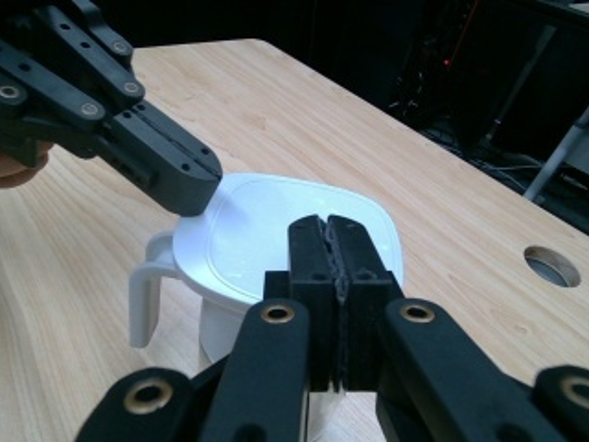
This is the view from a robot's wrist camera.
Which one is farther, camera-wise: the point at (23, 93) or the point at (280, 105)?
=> The point at (280, 105)
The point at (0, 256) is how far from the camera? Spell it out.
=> Twenty-six centimetres
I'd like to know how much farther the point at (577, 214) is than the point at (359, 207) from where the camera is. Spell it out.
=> One hundred forty-four centimetres
